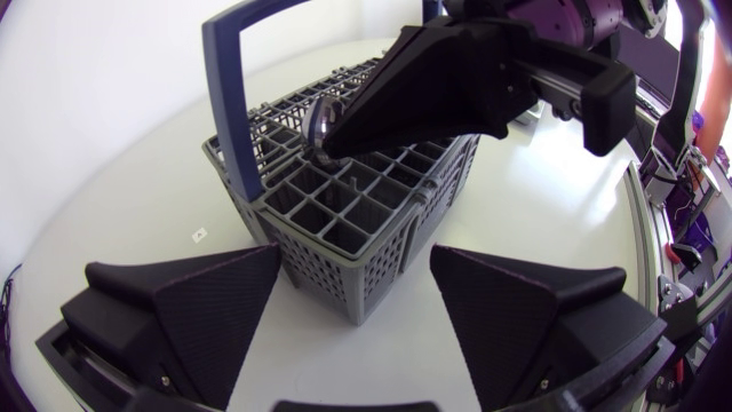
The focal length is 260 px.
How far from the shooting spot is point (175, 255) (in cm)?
23.1

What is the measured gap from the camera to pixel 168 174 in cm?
32.9

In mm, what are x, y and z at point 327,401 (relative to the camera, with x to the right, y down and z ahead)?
(-20, 158, 143)

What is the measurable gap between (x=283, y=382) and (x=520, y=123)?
519mm

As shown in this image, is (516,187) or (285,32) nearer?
(516,187)

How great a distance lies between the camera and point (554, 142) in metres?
0.363

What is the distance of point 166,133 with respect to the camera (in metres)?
0.424

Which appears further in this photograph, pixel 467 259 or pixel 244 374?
pixel 244 374

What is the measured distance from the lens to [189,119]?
0.453 meters

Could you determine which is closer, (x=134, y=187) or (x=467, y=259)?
(x=467, y=259)

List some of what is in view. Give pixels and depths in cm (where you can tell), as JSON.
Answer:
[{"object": "metal utensil", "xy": [324, 120], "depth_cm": 12.8}, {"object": "basket", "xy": [342, 218]}]

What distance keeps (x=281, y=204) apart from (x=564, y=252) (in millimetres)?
295

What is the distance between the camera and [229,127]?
0.097m

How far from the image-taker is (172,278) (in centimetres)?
4.3

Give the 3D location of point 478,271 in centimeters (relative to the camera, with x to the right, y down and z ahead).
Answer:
(3.7, 2.6, 6.9)

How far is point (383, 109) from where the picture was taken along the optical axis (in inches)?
4.54

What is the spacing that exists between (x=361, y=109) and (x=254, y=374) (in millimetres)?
206
